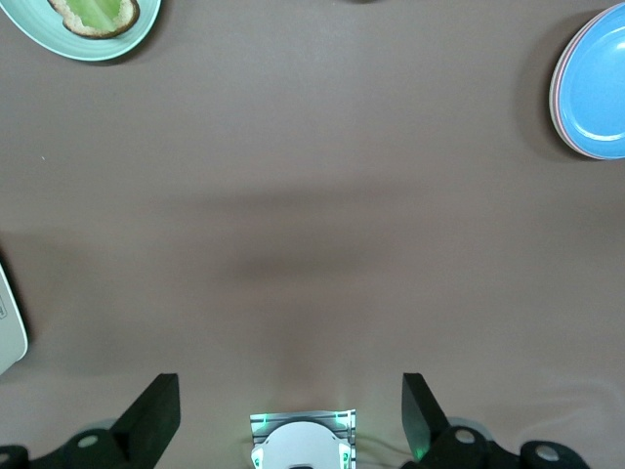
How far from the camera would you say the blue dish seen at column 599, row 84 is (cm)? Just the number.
51.5
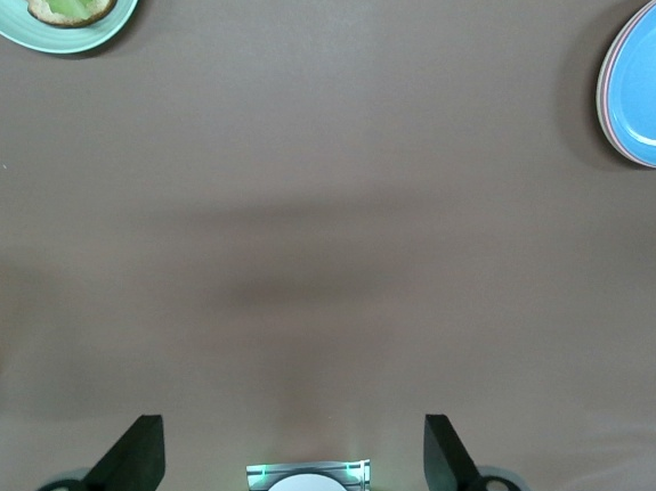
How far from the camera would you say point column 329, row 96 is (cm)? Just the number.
51.7
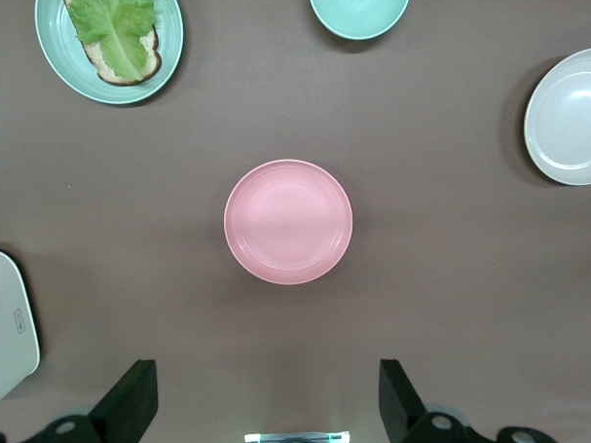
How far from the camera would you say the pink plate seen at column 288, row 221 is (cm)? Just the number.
60.2
